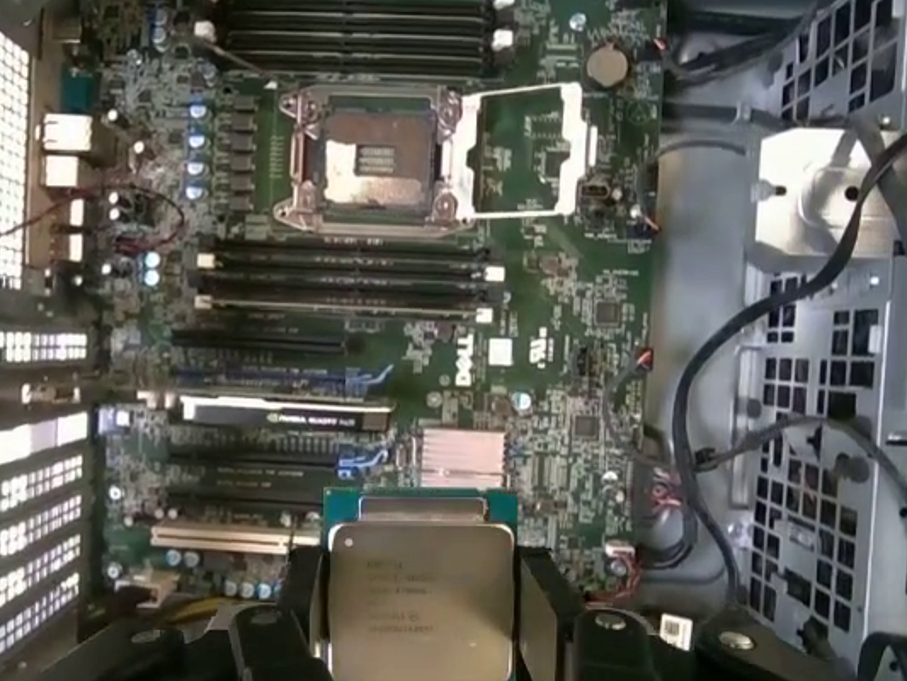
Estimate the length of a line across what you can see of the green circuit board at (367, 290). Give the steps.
True span ≈ 28.6 cm
Endpoints: (98, 288), (650, 293)
Span in the image = √((650 - 98)² + (293 - 288)²) = 552 px
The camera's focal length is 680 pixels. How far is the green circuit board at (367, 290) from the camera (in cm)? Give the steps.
Depth = focal length × true span / span in the image = 680 × 28.6 / 552 = 35.2 cm
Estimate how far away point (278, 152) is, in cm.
34.6
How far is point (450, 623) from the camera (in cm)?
15.4
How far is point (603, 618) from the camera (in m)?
0.112
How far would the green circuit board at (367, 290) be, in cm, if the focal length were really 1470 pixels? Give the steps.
Depth = focal length × true span / span in the image = 1470 × 28.6 / 552 = 76.2 cm
